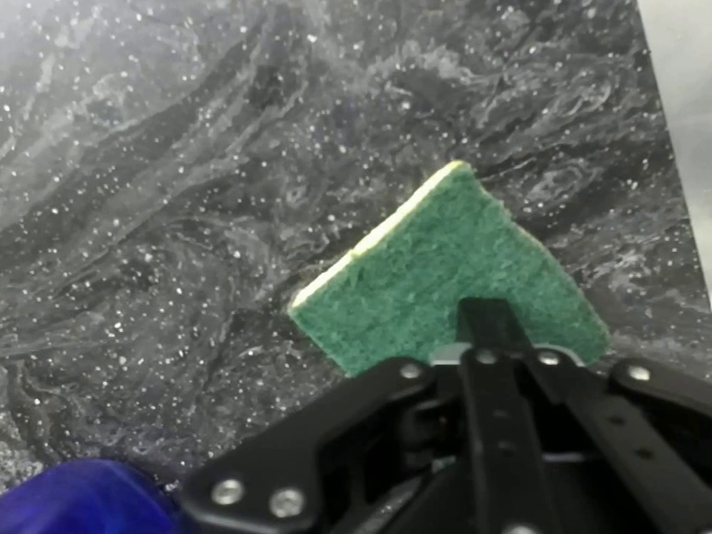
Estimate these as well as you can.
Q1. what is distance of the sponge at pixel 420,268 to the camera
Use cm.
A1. 17.0 cm

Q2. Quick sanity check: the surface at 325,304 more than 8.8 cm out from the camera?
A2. yes

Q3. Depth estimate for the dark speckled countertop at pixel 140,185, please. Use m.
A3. 0.178 m

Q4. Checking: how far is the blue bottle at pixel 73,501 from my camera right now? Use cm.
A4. 17.2 cm

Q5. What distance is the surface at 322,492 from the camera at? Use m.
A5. 0.089 m

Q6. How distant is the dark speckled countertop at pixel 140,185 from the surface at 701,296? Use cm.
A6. 19.0 cm

